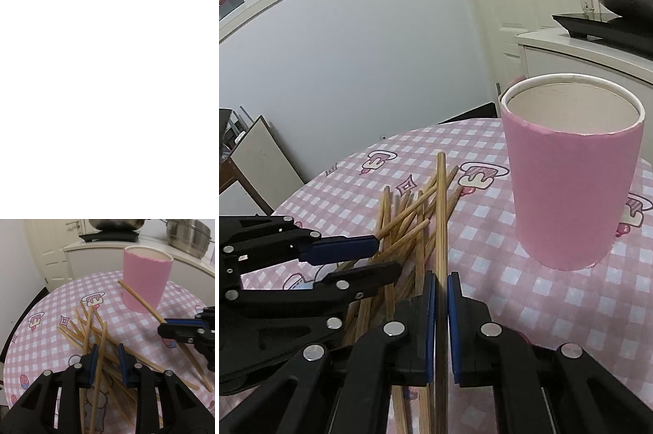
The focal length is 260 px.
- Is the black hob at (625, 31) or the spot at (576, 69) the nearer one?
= black hob at (625, 31)
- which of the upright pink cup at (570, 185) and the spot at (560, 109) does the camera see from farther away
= spot at (560, 109)
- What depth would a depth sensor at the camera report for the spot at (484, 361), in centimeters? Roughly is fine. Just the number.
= 7
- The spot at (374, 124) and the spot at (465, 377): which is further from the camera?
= spot at (374, 124)
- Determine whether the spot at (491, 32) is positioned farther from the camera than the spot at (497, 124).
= yep
